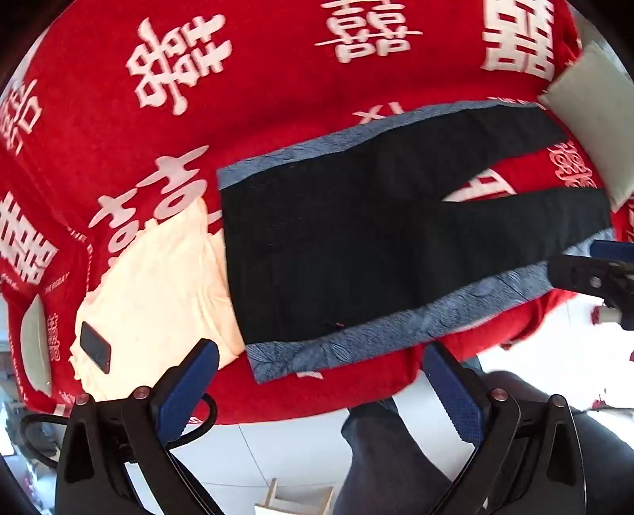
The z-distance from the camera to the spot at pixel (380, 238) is 12.6 in.
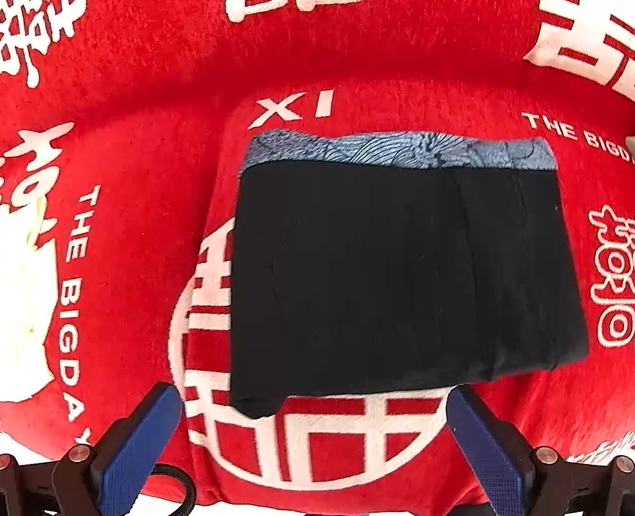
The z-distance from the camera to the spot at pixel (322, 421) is 9.5 in.
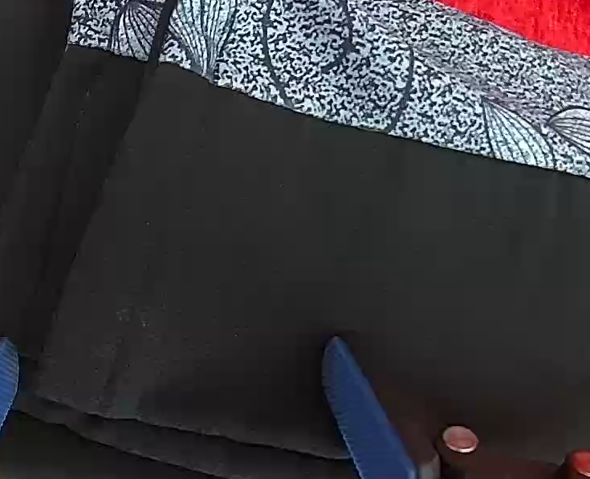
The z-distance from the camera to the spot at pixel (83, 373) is 4.2 in.
